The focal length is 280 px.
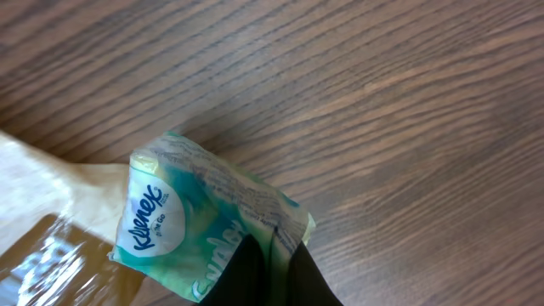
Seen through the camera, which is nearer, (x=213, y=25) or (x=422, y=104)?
(x=213, y=25)

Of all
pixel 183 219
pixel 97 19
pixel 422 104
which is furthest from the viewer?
pixel 422 104

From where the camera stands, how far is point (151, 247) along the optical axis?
10.0 centimetres

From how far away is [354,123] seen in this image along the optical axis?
18.2 cm

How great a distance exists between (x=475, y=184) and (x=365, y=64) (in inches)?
4.73

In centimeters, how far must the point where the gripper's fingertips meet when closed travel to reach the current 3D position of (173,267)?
3.7

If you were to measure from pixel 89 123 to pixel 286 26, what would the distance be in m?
0.131

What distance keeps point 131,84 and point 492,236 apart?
272mm

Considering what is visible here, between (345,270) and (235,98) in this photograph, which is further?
(345,270)

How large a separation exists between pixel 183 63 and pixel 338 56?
0.096m

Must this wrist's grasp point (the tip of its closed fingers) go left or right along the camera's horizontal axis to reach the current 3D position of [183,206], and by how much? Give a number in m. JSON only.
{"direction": "left", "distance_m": 0.031}

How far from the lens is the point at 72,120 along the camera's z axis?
6.27 inches

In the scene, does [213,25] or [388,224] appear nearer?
[213,25]

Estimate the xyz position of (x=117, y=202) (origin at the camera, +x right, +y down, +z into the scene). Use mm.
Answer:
(-79, 25, 139)

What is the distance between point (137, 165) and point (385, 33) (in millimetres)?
167

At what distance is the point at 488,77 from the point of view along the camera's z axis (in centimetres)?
19.1

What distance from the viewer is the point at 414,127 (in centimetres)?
18.8

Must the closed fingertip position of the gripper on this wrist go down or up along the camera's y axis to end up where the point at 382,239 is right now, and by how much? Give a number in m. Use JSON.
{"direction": "down", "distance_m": 0.026}

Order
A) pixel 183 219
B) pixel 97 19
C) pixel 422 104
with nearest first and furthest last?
pixel 183 219, pixel 97 19, pixel 422 104

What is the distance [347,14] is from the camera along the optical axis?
17.3cm

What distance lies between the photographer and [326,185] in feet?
0.603

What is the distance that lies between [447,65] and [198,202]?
18.7cm

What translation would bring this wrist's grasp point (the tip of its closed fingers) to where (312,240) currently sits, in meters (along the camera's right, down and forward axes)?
(0.027, 0.025, 0.091)

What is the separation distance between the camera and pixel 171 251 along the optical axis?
0.100m

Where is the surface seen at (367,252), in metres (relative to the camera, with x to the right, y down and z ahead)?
(0.066, 0.069, 0.193)

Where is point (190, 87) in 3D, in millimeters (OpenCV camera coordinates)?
(-50, -40, 166)

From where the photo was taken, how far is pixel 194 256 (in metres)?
0.100
